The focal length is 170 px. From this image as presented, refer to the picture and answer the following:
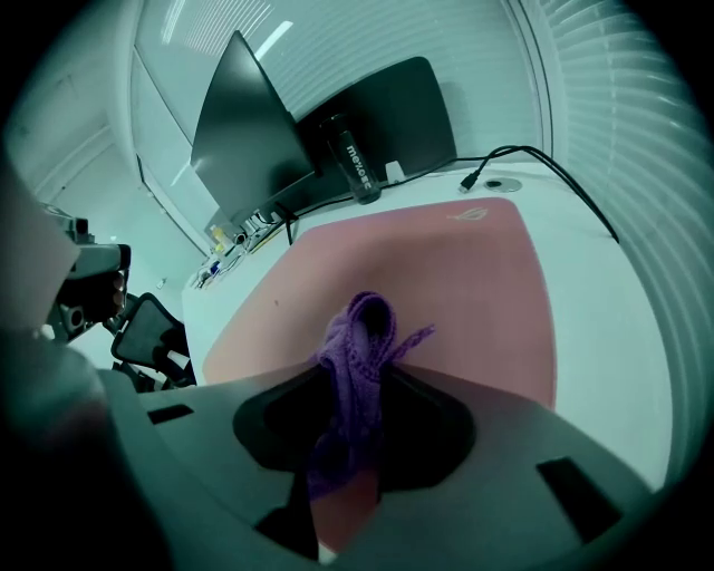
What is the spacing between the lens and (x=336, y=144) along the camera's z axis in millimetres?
290

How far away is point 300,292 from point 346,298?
0.284ft

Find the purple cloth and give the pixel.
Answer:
[360,332]

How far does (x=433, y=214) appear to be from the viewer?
233mm

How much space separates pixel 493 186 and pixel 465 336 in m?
0.274

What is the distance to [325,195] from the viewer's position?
51.2 cm

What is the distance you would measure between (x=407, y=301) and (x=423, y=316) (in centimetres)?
2.2

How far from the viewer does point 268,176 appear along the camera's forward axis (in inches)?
13.29

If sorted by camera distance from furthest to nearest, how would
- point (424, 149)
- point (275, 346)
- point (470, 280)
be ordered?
point (424, 149)
point (275, 346)
point (470, 280)

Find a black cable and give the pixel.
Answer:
(527, 148)

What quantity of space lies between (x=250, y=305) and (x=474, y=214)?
15.83 inches

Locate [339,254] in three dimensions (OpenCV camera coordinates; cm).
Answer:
(-2.9, -4.1, 26.7)

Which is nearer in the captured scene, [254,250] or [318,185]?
[318,185]

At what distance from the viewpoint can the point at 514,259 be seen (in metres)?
0.128

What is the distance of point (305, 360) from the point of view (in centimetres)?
15.6

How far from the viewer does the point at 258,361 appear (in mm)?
181

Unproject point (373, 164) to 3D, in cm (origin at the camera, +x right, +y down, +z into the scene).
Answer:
(3.9, -29.1, 37.4)

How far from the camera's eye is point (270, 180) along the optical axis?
34.3cm

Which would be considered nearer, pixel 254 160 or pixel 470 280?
pixel 470 280
